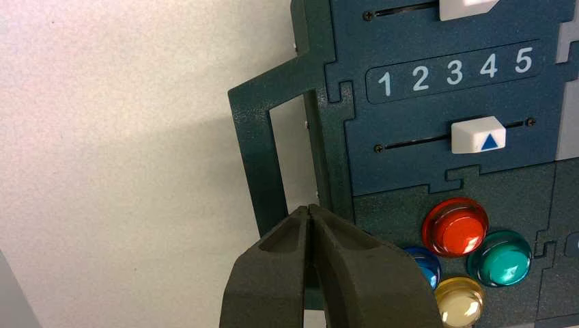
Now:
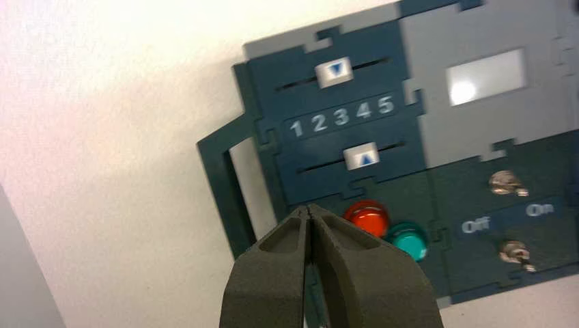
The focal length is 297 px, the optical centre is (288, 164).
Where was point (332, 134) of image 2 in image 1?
[436, 97]
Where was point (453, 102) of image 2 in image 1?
out of view
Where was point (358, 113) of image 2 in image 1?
[483, 69]
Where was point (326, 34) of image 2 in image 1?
out of view
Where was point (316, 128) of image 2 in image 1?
[415, 86]
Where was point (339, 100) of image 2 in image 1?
[460, 44]
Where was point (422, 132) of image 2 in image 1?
[564, 107]
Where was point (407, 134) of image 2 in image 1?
[541, 109]
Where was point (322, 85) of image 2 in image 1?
[444, 16]
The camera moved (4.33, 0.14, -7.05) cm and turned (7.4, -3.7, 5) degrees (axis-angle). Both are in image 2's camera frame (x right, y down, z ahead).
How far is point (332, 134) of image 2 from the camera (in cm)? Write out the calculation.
Same point in image 1: (436, 97)
Lens distortion: small
Corrected for the turn = (436, 97) rotated by (-7.4, 3.7, -5) degrees = (452, 121)
Shift in x = 452 − 332 = 120 px
Pixels from centre = 452 − 288 = 164 px
Depth = (focal length × move right − pixels from centre × move ahead) / shift = (297 × 4.33 − 164 × (-7.05)) / 120 = (1286.01 − (-1156.2)) / 120 = 2442.21 / 120 = 20.4 cm
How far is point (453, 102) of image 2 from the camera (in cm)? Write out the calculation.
Same point in image 1: out of view, so can't triangulate
Depth ≈ 19.7 cm
